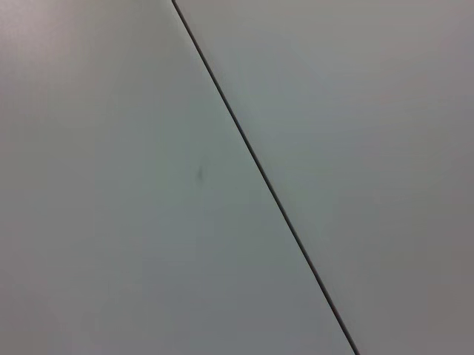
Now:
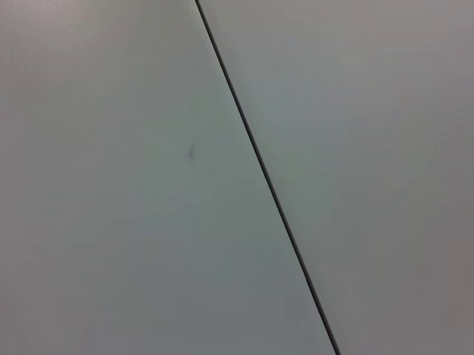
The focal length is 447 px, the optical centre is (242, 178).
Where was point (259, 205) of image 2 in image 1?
[265, 213]
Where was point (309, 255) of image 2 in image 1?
[316, 256]
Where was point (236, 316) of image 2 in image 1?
[254, 319]
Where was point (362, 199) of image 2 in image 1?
[360, 199]
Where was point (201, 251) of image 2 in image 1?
[216, 261]
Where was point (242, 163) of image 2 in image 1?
[246, 176]
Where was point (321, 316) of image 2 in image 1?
[333, 311]
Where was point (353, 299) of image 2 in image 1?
[361, 293]
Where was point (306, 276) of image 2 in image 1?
[316, 275]
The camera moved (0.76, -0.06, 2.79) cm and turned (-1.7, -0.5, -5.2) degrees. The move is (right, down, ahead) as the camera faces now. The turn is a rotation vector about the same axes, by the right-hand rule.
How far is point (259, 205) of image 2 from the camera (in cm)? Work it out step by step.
Same point in image 1: (265, 213)
Lens distortion: small
With the camera's turn undone = (265, 213) rotated by (1.7, 0.5, 5.2) degrees = (266, 202)
Disparity in x = 266 - 259 = 7 px, too small to triangulate
Depth by eye: about 35.5 cm
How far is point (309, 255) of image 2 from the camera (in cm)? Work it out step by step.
Same point in image 1: (316, 256)
Lens distortion: small
With the camera's turn undone = (316, 256) rotated by (1.7, 0.5, 5.2) degrees = (313, 249)
Disparity in y = 249 - 255 = -6 px, too small to triangulate
Depth by eye: about 33.9 cm
